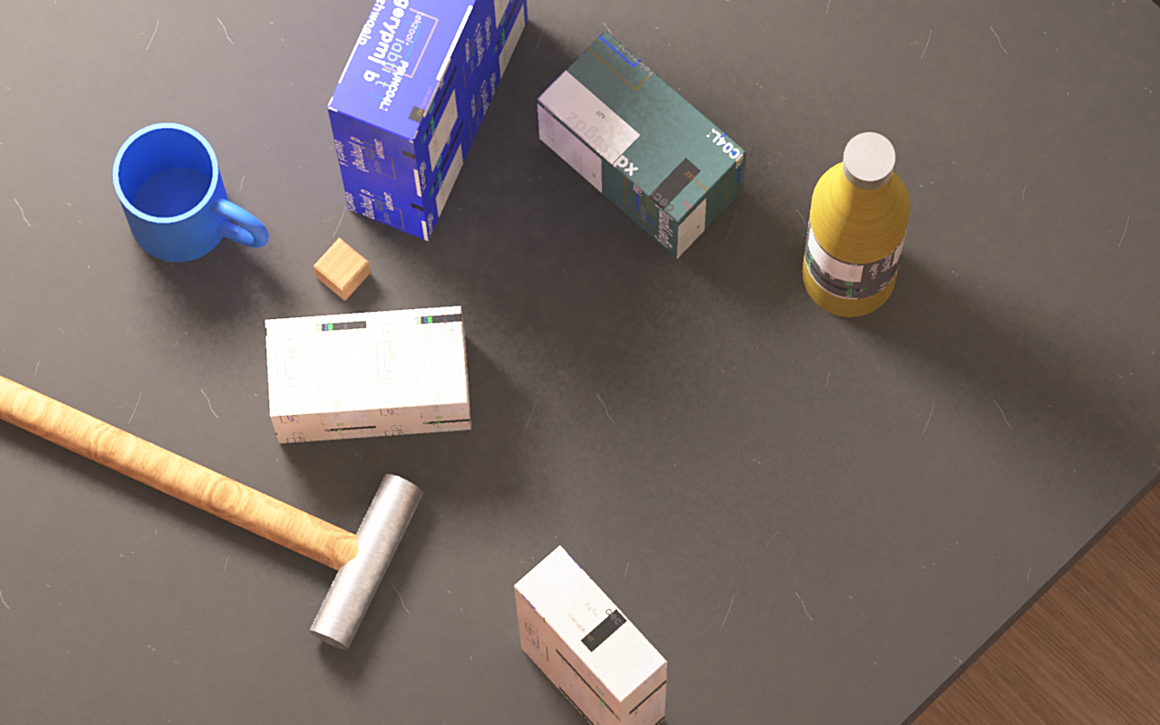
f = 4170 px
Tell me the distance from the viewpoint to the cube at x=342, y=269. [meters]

2.6

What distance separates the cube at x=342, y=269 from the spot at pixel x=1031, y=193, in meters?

0.4

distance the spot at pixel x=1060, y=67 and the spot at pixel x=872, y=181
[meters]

0.3

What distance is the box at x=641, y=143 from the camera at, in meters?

2.6

